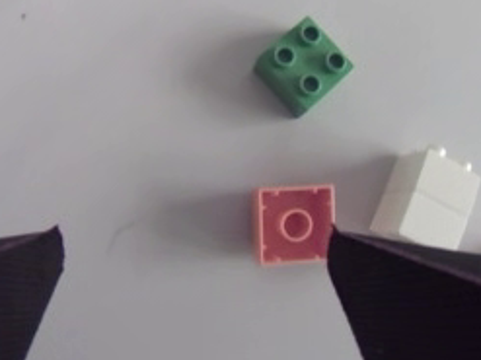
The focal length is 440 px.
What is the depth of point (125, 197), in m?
0.194
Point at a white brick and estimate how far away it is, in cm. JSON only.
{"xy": [427, 207], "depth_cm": 16.2}
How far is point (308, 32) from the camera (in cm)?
18.6
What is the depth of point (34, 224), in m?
0.192
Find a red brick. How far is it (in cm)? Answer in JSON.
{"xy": [293, 222], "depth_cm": 17.4}
